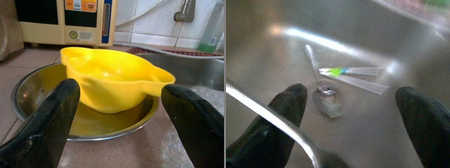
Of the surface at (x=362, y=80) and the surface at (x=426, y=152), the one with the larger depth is the surface at (x=362, y=80).
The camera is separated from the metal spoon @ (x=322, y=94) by 29.3 cm.
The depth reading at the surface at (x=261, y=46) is 29.8 cm.
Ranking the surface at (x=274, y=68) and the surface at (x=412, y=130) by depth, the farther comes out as the surface at (x=274, y=68).
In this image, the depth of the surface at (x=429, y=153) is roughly 6.8 cm.
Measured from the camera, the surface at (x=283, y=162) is 6.8 cm away.
